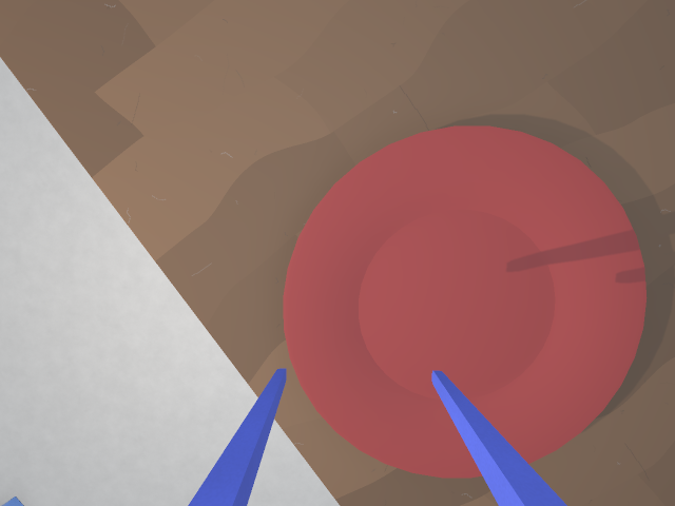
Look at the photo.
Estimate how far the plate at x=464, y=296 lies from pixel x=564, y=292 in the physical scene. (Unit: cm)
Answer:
~7.0 cm.
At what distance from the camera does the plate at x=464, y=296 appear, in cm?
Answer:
~20.5 cm.
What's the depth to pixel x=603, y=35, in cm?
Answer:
~19.0 cm.
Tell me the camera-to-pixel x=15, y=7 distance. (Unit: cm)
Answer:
~19.0 cm.
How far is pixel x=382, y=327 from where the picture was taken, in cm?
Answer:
~20.8 cm.
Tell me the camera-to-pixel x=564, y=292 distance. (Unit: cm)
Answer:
~20.2 cm.
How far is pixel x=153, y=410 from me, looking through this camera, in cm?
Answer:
~121.1 cm.
